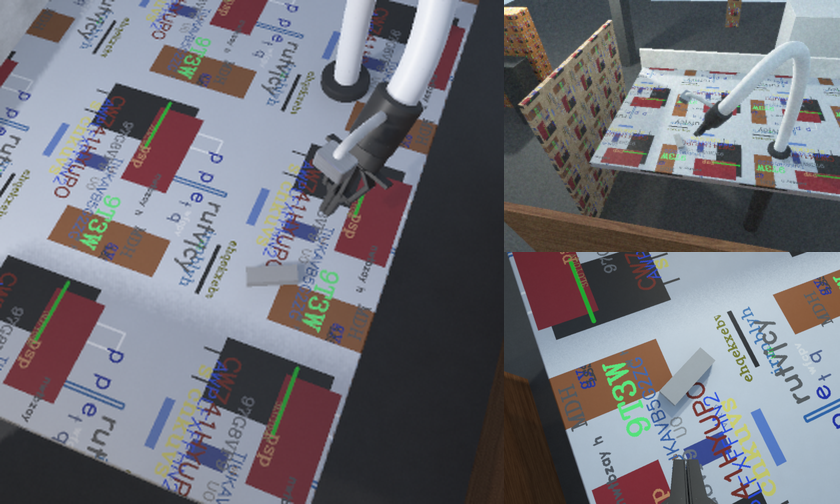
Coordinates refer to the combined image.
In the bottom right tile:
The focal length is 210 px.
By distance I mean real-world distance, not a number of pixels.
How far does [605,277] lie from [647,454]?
0.259m

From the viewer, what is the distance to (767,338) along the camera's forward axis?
0.308 meters

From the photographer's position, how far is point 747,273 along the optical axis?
1.082 feet

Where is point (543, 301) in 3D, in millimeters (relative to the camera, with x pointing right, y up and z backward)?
(-182, 108, -297)

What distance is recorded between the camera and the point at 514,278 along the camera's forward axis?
3.336 feet

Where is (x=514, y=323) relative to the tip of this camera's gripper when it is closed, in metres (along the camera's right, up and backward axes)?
(-0.739, 0.321, -0.816)

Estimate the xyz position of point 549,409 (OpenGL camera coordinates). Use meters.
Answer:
(-0.526, -0.136, -0.901)

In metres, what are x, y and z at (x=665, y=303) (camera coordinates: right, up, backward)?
(-0.010, 0.110, -0.310)

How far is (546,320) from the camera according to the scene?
0.957 ft

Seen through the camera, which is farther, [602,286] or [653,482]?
[602,286]

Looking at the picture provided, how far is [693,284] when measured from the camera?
1.048ft

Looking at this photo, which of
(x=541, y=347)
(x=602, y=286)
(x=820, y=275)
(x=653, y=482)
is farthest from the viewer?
(x=820, y=275)

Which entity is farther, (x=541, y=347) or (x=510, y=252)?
(x=510, y=252)

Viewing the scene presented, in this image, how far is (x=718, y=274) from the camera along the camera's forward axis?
12.83 inches

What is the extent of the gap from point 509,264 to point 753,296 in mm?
1244

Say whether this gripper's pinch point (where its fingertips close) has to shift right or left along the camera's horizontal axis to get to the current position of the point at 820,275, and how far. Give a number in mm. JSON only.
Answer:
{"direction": "right", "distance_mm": 229}

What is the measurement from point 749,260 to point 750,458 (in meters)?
0.298

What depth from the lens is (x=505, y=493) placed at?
57.2 centimetres

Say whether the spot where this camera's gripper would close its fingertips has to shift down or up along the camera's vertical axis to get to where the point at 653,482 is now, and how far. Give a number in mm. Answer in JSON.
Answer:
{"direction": "down", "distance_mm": 61}

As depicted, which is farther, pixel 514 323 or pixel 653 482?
pixel 514 323

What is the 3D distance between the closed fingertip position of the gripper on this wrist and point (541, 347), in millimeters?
251

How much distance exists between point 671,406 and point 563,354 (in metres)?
0.161

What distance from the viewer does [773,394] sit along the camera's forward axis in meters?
0.291

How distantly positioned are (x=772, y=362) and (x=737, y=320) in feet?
0.261

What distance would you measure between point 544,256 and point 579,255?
1.97 inches

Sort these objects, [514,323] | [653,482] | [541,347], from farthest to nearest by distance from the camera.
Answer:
[514,323], [541,347], [653,482]

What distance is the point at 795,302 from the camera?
32.5 centimetres
